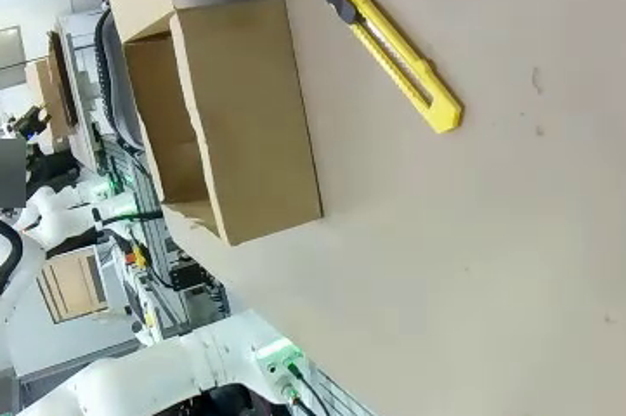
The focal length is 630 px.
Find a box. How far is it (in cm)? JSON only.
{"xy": [214, 68], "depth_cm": 43.7}
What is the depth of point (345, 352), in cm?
55.3
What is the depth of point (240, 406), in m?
2.623
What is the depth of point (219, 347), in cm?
102.5
